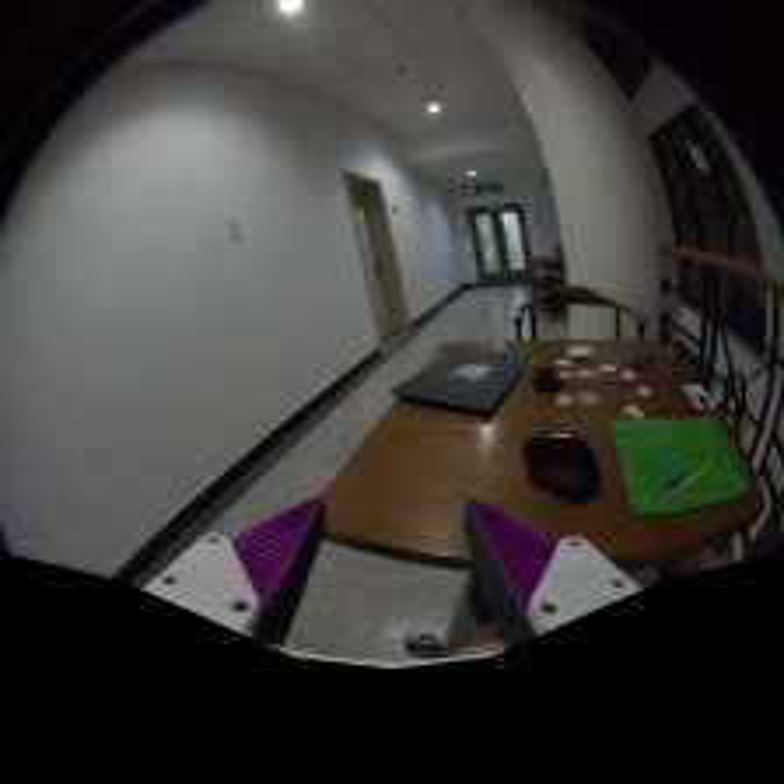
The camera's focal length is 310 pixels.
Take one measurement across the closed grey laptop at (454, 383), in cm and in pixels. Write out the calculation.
Actual size ≈ 23.4 cm
Endpoints: (404, 383), (512, 383)
Size in the image = 512 − 404 = 108 px
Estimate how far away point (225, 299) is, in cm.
154.1
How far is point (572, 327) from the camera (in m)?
1.760
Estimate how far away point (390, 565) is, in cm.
101.7
